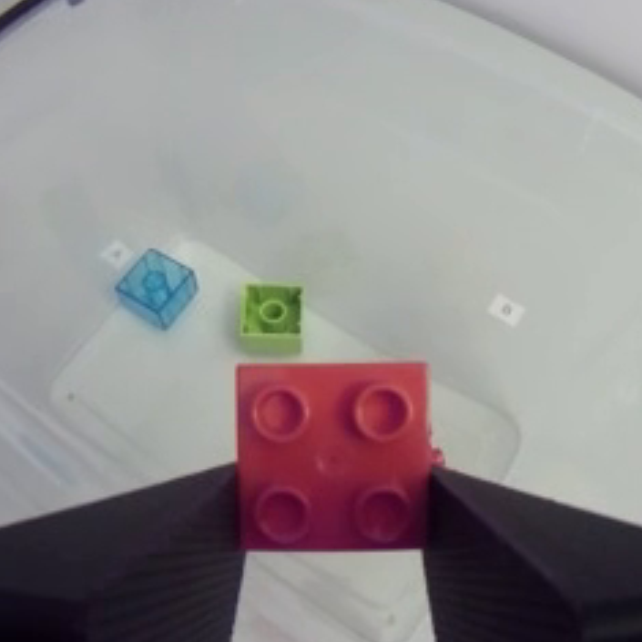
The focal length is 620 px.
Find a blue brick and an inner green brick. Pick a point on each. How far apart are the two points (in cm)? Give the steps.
Blue brick: pixel (154, 288), depth ~ 32.7 cm
Inner green brick: pixel (277, 312), depth ~ 32.4 cm
Offset across the image ~ 6.9 cm
Depth offset = 32.7 - 32.4 = 0.3 cm
Total distance = sqrt(offset across the image**2 + depth offset**2) = sqrt(6.9**2 + 0.3**2) = 6.9 cm
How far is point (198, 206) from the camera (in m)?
0.338
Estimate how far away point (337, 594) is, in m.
0.268
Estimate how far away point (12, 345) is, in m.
0.290
